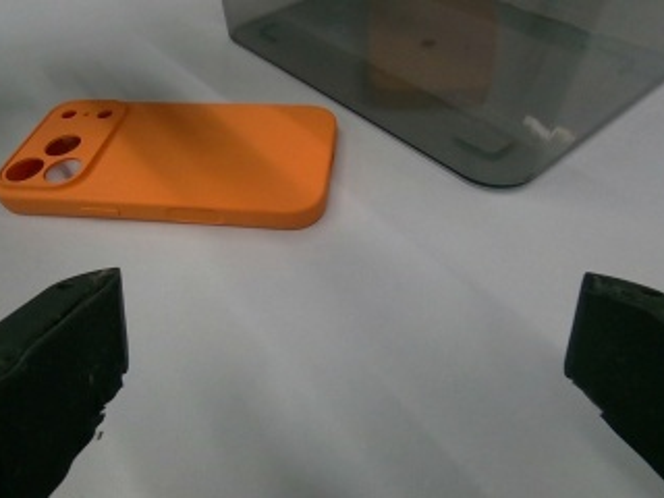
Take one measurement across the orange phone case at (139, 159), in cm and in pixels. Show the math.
Actual size ~ 14.9 cm
Edge pixels: (13, 153), (328, 168)
Size in the image = sqrt((328 - 13)**2 + (168 - 153)**2) = 315 px
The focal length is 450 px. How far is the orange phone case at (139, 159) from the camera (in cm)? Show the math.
Depth = focal length * actual size / size in the image = 450 * 14.9 / 315 = 21.3 cm
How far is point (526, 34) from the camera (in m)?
0.15
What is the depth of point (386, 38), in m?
0.19
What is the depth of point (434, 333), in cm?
15.0
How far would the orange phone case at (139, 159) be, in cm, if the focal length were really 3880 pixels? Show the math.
Depth = focal length * actual size / size in the image = 3880 * 14.9 / 315 = 183.5 cm
